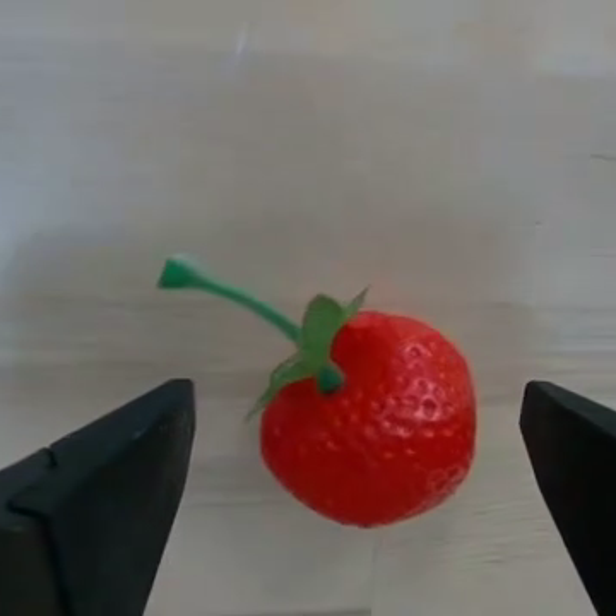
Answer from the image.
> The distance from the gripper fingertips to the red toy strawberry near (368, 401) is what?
8 mm.
